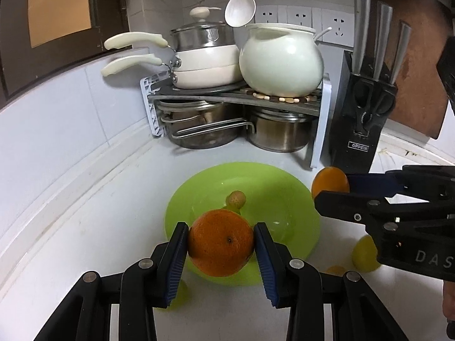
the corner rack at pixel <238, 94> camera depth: 34 cm
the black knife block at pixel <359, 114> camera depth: 25 cm
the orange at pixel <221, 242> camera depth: 10 cm
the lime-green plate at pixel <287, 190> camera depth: 30 cm
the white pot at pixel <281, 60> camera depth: 25 cm
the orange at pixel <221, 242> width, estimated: 4 cm
